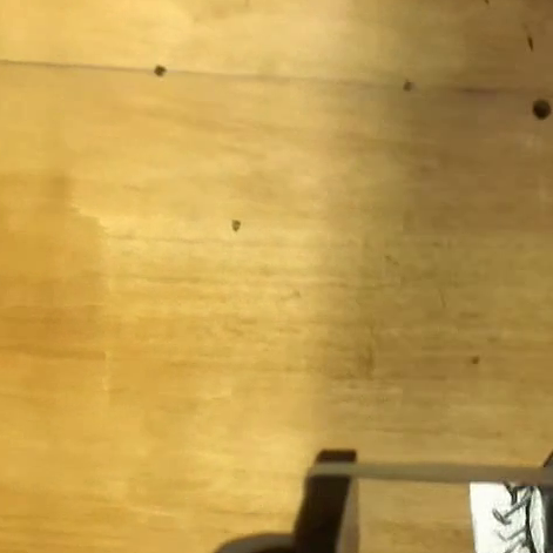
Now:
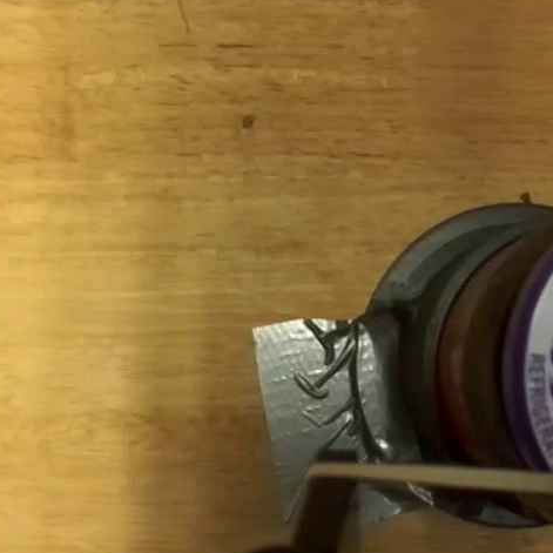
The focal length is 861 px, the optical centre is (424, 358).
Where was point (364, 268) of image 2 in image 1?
[538, 450]
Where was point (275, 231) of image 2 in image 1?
[486, 426]
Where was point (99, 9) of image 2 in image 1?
[392, 291]
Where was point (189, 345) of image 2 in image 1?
[432, 490]
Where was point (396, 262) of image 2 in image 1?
out of view
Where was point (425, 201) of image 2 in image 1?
out of view
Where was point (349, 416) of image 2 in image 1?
[523, 535]
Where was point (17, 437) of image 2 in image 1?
hidden
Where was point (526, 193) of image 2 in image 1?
out of view
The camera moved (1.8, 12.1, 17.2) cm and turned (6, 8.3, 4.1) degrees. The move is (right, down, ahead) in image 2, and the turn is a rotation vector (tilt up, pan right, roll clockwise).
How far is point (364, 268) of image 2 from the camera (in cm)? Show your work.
In image 1: (538, 450)
Lens distortion: small
Without the rotation = (538, 450) rotated by (-6, -8.3, -4.1) degrees = (423, 537)
Shift in y = 537 - 268 = 269 px
Pixels from centre = 537 - 358 = 179 px
Depth = (focal length * move down - pixels from centre * move ahead) / shift = (861 * 12.1 - 179 * 17.2) / 269 = (10418.1 - 3078.8) / 269 = 7339.3 / 269 = 27.3 cm
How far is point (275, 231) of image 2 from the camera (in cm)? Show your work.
In image 1: (486, 426)
Lens distortion: small
Without the rotation = (486, 426) rotated by (-6, -8.3, -4.1) degrees = (369, 518)
Shift in y = 518 - 231 = 287 px
Pixels from centre = 518 - 358 = 160 px
Depth = (focal length * move down - pixels from centre * move ahead) / shift = (861 * 12.1 - 160 * 17.2) / 287 = (10418.1 - 2752) / 287 = 7666.1 / 287 = 26.7 cm
